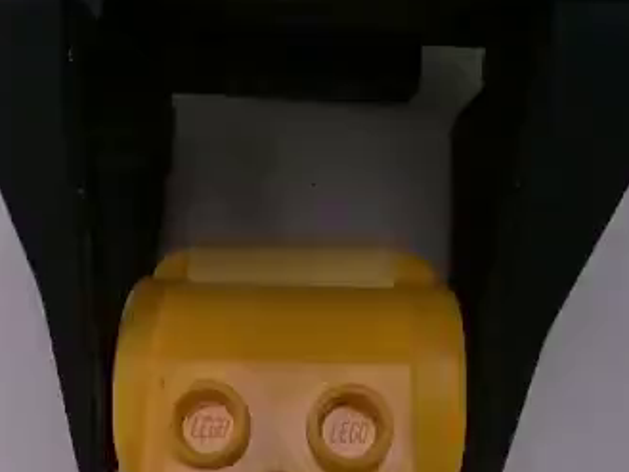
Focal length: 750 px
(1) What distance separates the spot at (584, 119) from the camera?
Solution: 9.6 cm
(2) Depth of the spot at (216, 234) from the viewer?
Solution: 15.5 cm
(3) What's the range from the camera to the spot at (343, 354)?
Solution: 9.2 cm
